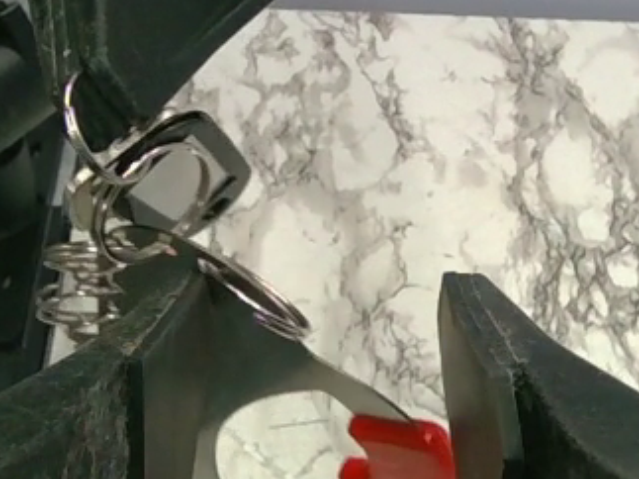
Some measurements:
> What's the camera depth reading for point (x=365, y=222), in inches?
22.7 in.
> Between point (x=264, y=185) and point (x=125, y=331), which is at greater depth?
Point (x=264, y=185).
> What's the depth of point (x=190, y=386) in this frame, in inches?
5.2 in.
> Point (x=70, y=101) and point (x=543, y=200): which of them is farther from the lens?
Point (x=543, y=200).
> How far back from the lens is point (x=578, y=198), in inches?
23.8 in.
